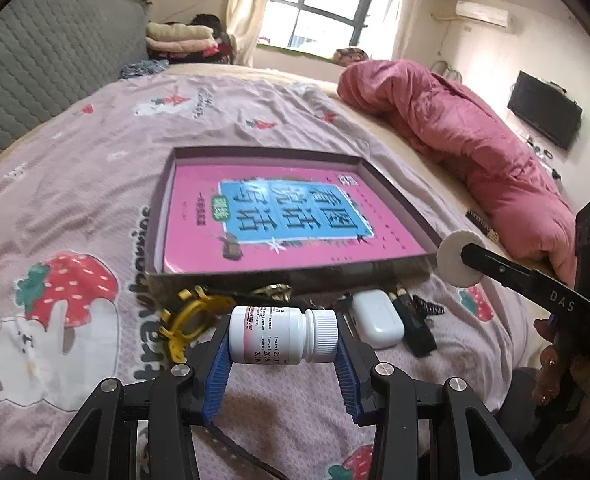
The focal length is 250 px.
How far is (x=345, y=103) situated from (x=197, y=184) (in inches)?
39.79

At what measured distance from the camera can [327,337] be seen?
0.10 metres

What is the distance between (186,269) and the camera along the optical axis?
19.4cm

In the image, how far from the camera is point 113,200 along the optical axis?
0.23m

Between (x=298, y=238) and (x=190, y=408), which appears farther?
(x=298, y=238)

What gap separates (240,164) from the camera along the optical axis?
0.35 metres

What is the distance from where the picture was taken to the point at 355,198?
0.35 m

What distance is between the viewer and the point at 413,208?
31.2cm

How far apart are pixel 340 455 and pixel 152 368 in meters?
0.14

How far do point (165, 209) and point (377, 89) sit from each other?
91.5cm

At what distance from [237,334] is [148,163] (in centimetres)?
32.0

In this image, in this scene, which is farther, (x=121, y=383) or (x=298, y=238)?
(x=298, y=238)

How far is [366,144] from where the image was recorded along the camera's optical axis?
0.56m

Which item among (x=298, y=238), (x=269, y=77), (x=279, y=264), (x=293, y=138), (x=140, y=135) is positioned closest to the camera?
(x=279, y=264)

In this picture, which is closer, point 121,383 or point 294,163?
point 121,383

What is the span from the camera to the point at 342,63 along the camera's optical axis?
2464 mm

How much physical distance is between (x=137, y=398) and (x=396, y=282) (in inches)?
9.96

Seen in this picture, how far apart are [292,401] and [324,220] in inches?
7.78

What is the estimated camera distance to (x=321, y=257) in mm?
242

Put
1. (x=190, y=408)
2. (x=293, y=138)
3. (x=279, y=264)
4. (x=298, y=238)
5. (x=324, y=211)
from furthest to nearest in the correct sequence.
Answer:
1. (x=293, y=138)
2. (x=324, y=211)
3. (x=298, y=238)
4. (x=279, y=264)
5. (x=190, y=408)

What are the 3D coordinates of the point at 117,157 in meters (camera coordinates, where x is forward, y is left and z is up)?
(0.299, 0.268, 0.132)

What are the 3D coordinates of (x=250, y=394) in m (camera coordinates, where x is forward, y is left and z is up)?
(0.142, 0.029, -0.102)

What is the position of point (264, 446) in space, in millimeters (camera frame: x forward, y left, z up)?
(118, 18, -130)
